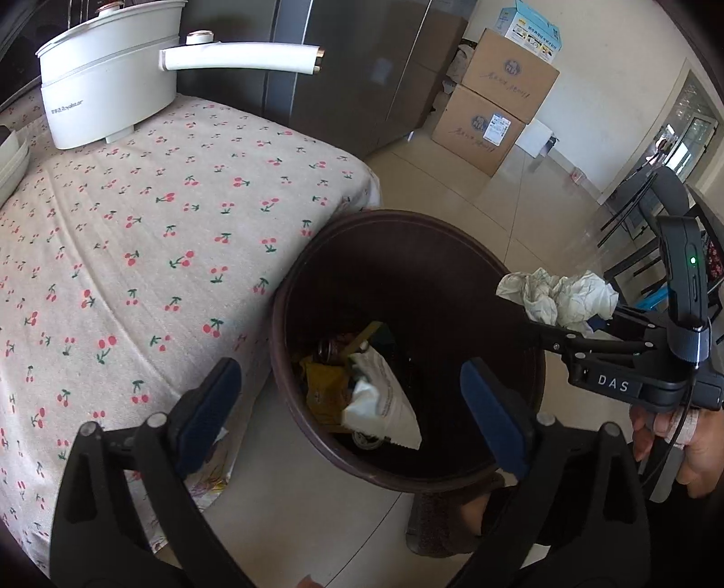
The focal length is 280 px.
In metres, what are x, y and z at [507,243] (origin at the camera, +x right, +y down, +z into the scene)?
(0.515, -0.135, 0.796)

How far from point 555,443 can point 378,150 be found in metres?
0.96

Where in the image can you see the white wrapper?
(385,398)

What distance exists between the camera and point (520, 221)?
91.0 centimetres

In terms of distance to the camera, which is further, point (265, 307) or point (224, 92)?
point (224, 92)

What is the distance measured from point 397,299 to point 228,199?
0.840 ft

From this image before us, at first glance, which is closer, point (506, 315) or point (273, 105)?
point (506, 315)

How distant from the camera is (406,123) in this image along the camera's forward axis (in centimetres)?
85.1

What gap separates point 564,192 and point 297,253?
200.6 cm

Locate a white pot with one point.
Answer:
[109,77]

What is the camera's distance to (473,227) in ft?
2.58

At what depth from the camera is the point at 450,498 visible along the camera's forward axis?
0.30m

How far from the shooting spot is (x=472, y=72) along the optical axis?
77.6 cm

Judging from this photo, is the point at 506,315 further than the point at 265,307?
Yes

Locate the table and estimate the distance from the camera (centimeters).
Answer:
(136, 226), 16.1 centimeters

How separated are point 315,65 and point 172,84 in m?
0.21

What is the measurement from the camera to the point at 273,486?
0.33 metres

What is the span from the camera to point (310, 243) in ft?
0.68

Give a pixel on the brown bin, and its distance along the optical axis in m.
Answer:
[290,290], 0.192 m

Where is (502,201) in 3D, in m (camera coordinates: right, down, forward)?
(0.605, -0.333, 0.949)

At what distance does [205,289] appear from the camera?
0.15m
